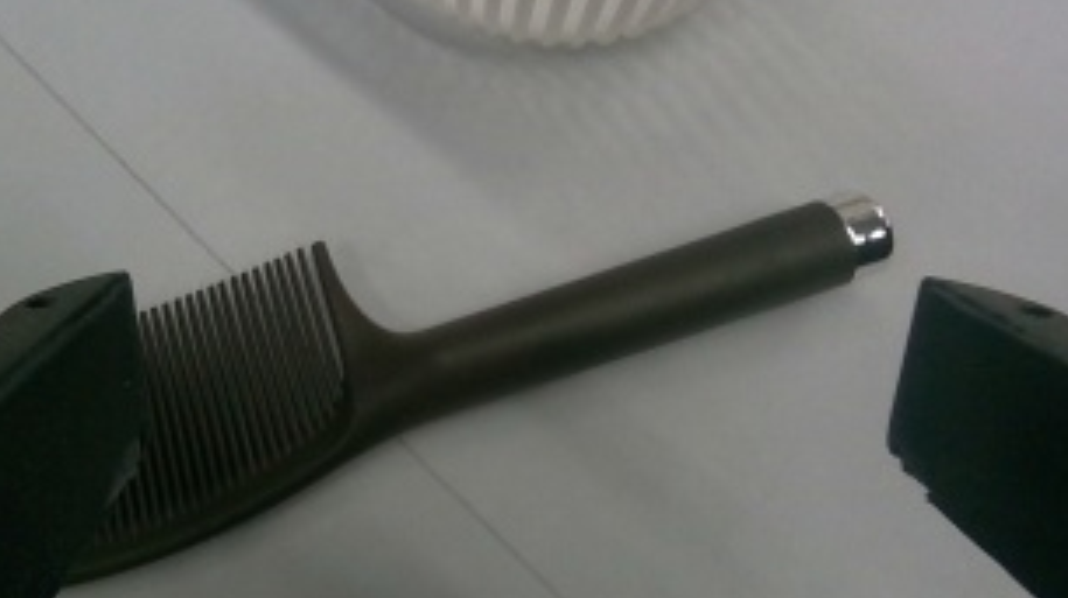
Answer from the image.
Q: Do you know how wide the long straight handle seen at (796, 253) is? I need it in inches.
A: 0.7in.
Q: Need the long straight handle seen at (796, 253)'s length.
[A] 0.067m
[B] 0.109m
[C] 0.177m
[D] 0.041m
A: B
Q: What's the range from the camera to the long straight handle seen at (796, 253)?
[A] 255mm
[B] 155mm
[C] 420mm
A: B
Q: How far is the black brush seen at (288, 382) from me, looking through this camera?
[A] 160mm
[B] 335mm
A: A
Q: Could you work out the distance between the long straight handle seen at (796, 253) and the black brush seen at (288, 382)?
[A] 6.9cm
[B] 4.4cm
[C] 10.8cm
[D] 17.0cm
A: C
